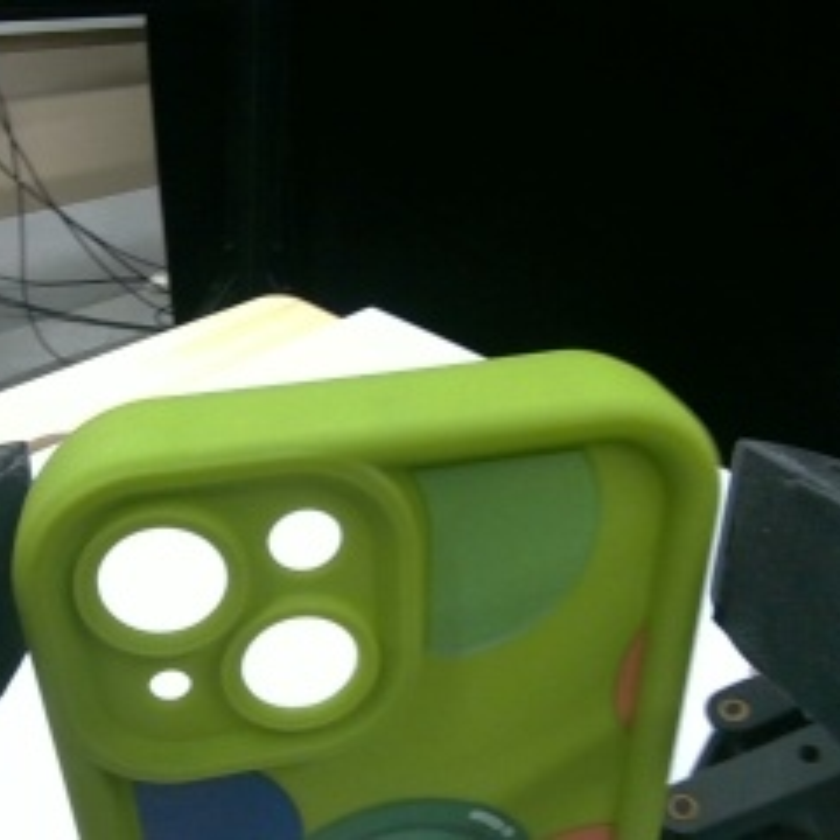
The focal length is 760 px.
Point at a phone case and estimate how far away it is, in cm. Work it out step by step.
Position in the image: (365, 614)
Edges: (15, 594), (698, 594)
Apparent size = 698 - 15 = 683 px
Real size ≈ 7.2 cm
Depth = focal length × real size / apparent size = 760 × 7.2 / 683 = 8.0 cm
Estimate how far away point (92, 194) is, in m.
1.721
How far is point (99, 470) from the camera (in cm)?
7.3
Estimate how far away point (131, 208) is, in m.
2.505
